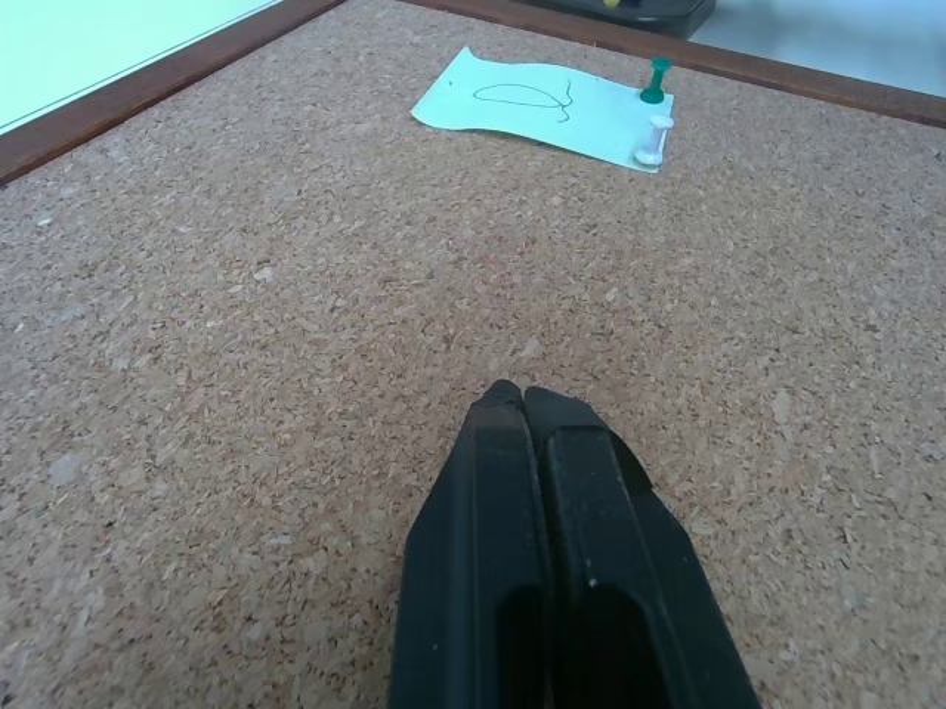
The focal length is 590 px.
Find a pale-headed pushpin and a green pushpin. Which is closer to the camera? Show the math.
Pale-headed pushpin: pixel (648, 154), depth ≈ 16.2 cm
Green pushpin: pixel (652, 95), depth ≈ 18.5 cm
Comparison: 16.2 < 18.5
Closer to the camera: pale-headed pushpin
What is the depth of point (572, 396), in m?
0.11
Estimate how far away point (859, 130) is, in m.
0.18
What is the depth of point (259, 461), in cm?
9.7
